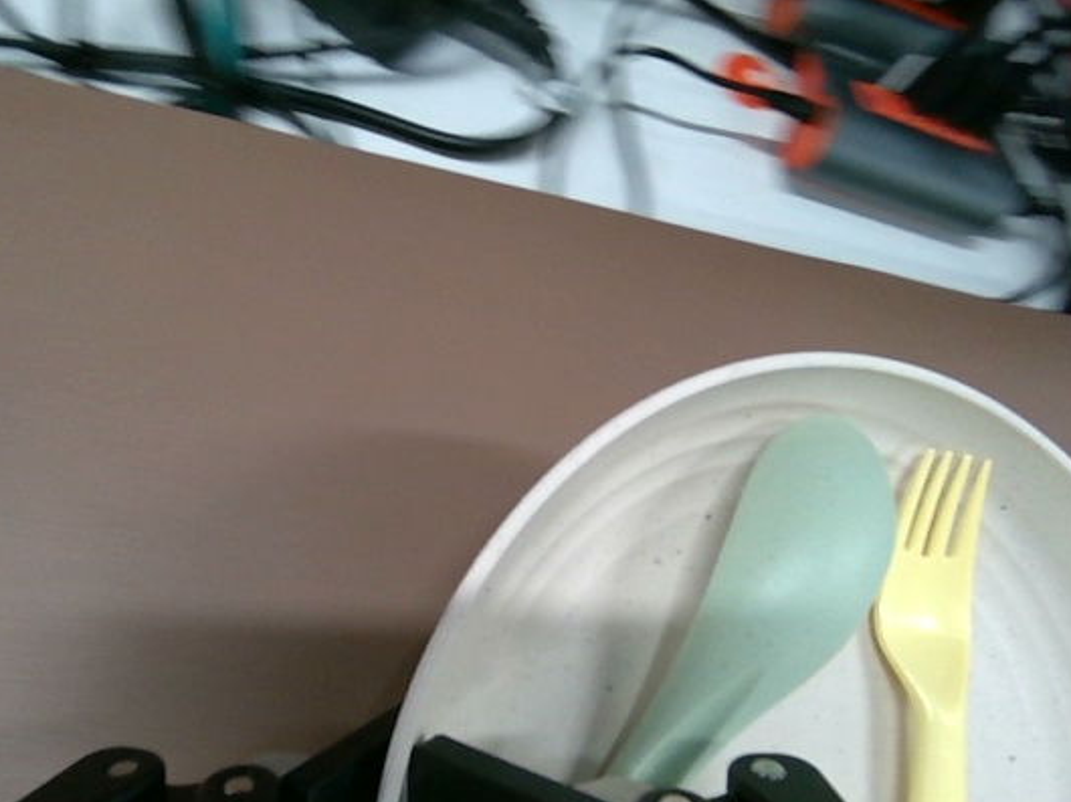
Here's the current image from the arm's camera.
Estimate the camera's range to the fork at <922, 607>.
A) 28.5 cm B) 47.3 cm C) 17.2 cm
C) 17.2 cm
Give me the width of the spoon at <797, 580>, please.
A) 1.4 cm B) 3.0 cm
B) 3.0 cm
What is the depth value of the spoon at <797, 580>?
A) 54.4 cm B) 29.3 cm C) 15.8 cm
C) 15.8 cm
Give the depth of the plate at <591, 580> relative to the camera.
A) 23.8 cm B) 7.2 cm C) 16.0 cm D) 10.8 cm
C) 16.0 cm
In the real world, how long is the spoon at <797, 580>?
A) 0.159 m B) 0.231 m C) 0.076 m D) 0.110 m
C) 0.076 m
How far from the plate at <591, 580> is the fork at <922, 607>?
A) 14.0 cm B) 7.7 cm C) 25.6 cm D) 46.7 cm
B) 7.7 cm
